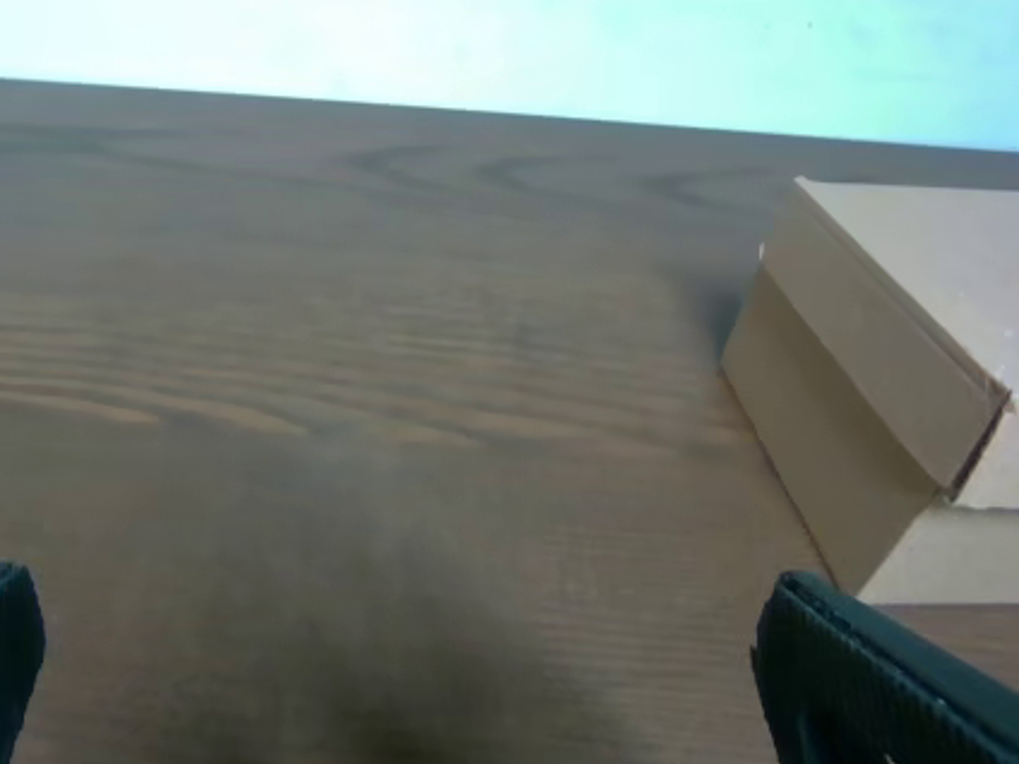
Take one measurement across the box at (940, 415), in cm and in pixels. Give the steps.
Actual span ≈ 15.6 cm
Endpoints: (940, 190), (940, 601)
Apparent span = 601 - 190 = 411 px
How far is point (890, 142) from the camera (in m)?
0.598
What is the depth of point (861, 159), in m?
0.572
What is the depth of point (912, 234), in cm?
27.8
